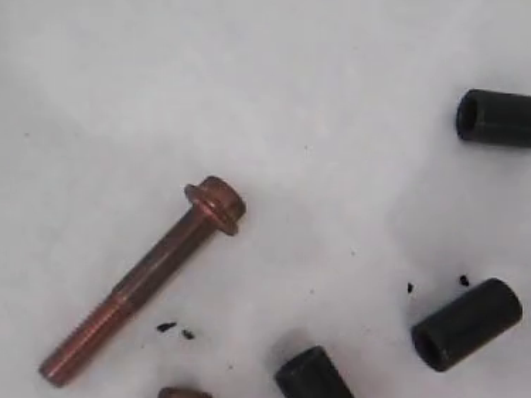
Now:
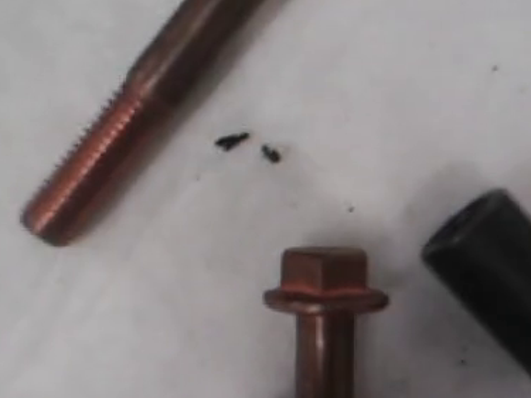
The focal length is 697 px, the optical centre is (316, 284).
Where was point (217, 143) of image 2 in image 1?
[157, 328]
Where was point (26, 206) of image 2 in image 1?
[43, 362]
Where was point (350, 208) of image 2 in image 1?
[230, 366]
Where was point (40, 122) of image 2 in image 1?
[50, 312]
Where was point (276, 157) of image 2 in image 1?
[190, 337]
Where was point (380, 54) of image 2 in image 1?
[250, 281]
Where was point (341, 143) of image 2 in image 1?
[227, 329]
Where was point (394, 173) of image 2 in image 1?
[256, 346]
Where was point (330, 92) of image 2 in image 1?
[221, 300]
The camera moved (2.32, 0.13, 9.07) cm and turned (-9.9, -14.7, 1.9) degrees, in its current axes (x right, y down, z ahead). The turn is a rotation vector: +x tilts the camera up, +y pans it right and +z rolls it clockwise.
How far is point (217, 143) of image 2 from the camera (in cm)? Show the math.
In image 1: (157, 328)
Lens distortion: small
Without the rotation = (157, 328) rotated by (9.9, 14.7, -1.9) degrees = (338, 209)
Shift in x = 338 - 217 = 121 px
Pixels from centre = 338 - 316 = 22 px
Depth = (focal length * move right - pixels from centre * move ahead) / shift = (697 * 2.32 - 22 * 9.07) / 121 = (1617.04 - 199.54) / 121 = 1417.5 / 121 = 11.7 cm
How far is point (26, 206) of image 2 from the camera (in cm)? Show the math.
In image 1: (43, 362)
Lens distortion: small
Without the rotation = (43, 362) rotated by (9.9, 14.7, -1.9) degrees = (236, 245)
Shift in x = 236 - 26 = 210 px
Pixels from centre = 236 - 316 = -80 px
Depth = (focal length * move right - pixels from centre * move ahead) / shift = (697 * 2.32 - (-80) * 9.07) / 210 = (1617.04 - (-725.6)) / 210 = 2342.64 / 210 = 11.2 cm
